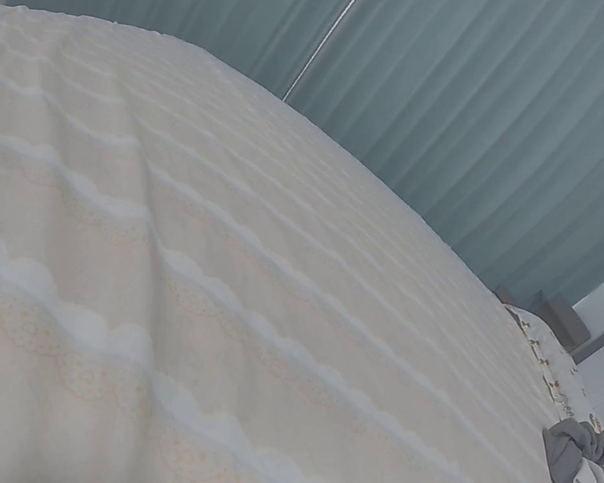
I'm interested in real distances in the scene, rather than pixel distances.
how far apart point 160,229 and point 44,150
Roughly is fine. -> 3 inches
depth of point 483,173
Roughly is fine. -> 60 inches
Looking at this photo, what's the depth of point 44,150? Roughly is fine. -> 6 inches
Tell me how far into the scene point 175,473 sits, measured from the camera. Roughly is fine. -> 4 inches
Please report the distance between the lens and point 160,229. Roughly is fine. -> 7 inches
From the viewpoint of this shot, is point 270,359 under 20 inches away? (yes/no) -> yes
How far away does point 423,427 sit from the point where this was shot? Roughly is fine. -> 9 inches
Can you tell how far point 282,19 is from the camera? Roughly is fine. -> 54 inches
